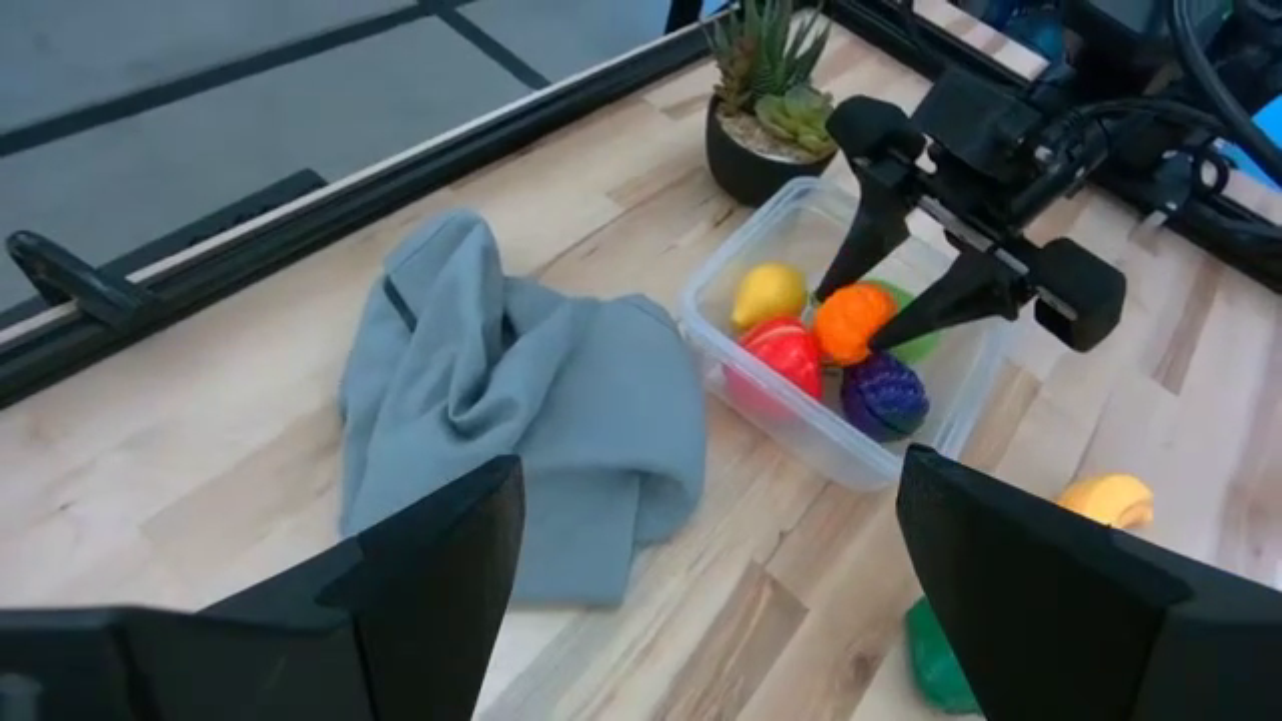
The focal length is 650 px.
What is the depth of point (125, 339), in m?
0.340
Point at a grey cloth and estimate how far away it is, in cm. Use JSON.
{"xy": [511, 429], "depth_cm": 28.8}
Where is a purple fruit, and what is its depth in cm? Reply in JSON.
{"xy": [886, 397], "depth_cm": 36.9}
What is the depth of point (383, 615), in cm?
6.3
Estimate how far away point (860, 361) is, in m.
0.381
